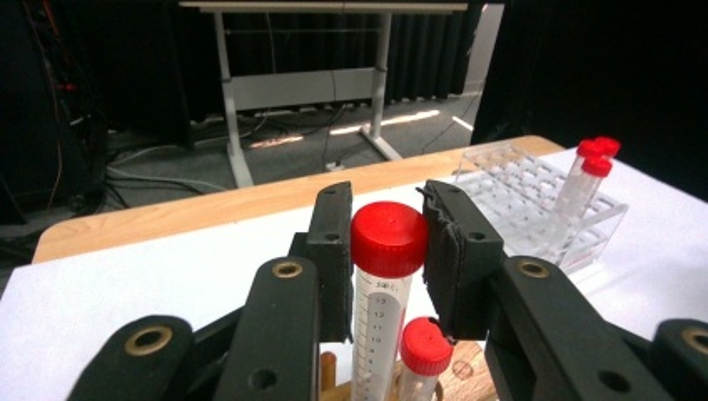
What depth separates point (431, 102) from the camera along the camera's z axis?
2.547 meters

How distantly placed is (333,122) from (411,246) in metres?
2.146

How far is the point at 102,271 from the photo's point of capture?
334mm

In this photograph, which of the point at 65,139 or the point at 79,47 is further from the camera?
the point at 79,47

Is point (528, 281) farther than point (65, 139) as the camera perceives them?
No

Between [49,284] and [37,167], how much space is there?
112.2cm

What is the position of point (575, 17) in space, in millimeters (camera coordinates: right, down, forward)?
(736, -612, 1197)

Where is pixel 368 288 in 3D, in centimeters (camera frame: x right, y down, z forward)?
(0.4, 2.3, 9.6)

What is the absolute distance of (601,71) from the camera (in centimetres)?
114.4

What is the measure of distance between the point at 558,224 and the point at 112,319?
0.396 metres

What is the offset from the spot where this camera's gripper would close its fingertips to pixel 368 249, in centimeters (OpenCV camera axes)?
(-0.6, 0.4, -2.6)

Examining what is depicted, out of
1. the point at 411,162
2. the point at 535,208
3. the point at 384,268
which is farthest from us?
the point at 411,162

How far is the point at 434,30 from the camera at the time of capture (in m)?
2.296

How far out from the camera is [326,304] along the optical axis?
7.6 centimetres

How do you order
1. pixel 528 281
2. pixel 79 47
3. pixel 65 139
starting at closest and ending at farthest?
1. pixel 528 281
2. pixel 65 139
3. pixel 79 47

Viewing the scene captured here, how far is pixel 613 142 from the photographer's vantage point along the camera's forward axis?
33.5 cm

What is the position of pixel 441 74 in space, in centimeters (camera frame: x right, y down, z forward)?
(60.6, -88.2, 251.0)

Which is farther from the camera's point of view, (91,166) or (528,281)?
(91,166)

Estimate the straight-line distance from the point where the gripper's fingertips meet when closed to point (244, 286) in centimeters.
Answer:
25.4

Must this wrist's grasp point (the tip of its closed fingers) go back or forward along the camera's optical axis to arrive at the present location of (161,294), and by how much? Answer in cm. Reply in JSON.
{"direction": "forward", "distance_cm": 20.4}

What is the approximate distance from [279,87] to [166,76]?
1.559ft

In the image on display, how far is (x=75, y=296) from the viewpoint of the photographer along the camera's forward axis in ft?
1.013

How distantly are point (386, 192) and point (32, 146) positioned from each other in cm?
122.2

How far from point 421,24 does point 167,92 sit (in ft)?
5.075

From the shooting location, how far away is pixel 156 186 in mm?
1559

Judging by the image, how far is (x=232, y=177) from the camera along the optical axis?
64.53 inches

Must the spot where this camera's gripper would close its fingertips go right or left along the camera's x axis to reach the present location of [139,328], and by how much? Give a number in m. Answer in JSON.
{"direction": "left", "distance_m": 0.043}
